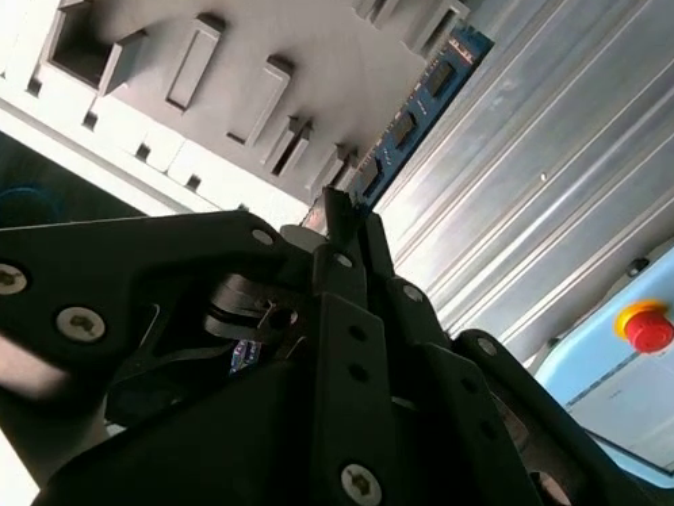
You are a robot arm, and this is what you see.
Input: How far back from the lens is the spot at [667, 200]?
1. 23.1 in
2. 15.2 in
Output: 2
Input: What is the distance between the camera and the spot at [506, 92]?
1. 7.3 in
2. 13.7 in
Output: 2
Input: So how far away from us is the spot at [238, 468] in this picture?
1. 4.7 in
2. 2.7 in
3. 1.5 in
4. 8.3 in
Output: 2
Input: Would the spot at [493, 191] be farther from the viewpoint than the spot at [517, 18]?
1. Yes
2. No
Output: 1
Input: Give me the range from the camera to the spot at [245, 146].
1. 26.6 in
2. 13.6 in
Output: 2
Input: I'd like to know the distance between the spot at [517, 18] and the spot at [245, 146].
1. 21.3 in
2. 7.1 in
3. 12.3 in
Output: 2
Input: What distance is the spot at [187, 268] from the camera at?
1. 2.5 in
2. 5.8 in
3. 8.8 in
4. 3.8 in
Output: 4
